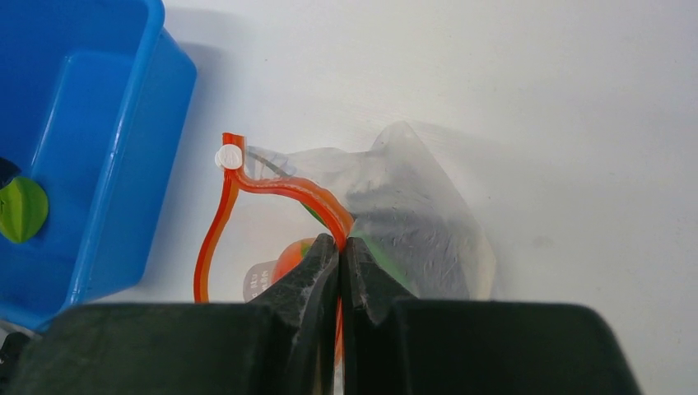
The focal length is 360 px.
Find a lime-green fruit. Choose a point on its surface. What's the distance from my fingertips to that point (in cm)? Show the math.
Where the fingertips would meet: at (340, 239), depth ≈ 14.9 cm
Lime-green fruit: at (22, 195), depth ≈ 50.0 cm
Forward = object depth − fingertip depth = 50.0 − 14.9 = 35.1 cm
Right of the fingertips ≈ -45.8 cm
Down from the fingertips ≈ -1.9 cm
Straight-line distance = √(forward² + right² + down²) = √(35.1² + (-45.8)² + (-1.9)²) = 57.7 cm
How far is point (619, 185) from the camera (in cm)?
38.8
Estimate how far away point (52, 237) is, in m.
0.525
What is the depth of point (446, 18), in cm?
45.5
